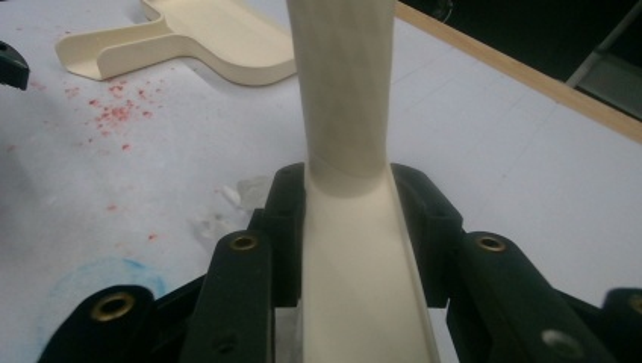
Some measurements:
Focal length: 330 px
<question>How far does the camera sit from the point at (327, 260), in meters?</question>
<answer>0.081</answer>
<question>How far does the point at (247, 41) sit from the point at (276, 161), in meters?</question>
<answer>0.147</answer>
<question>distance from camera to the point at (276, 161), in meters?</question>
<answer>0.213</answer>
